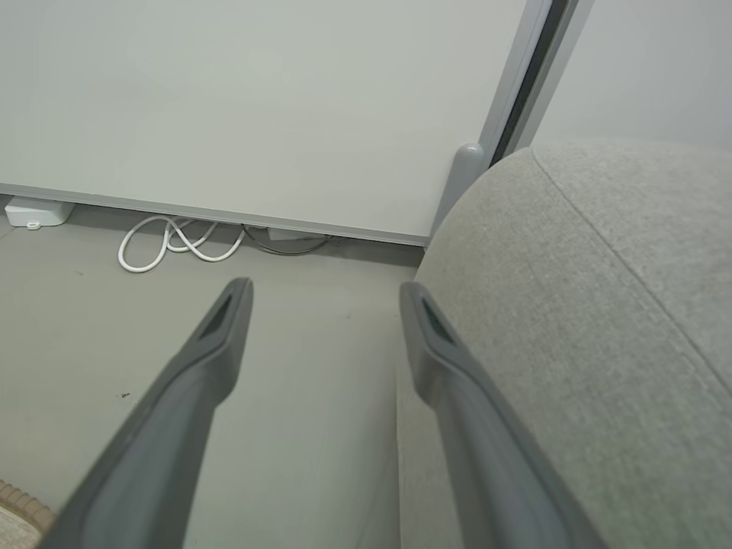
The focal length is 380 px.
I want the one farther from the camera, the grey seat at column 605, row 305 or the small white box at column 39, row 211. the small white box
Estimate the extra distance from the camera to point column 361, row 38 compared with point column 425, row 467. about 0.23m
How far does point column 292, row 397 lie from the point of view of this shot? about 0.45m
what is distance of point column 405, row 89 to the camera about 0.49m
